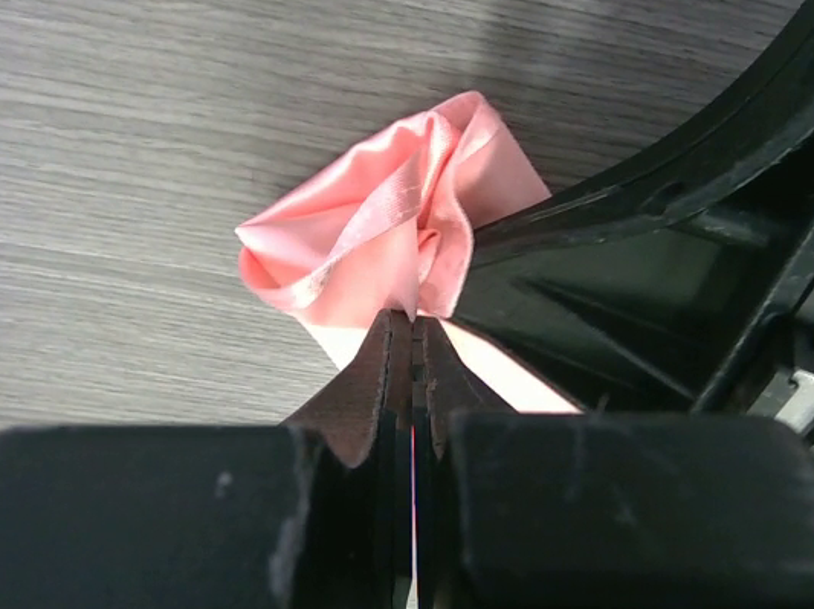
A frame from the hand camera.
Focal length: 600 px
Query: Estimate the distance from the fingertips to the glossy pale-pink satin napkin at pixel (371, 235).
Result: About 25 mm.
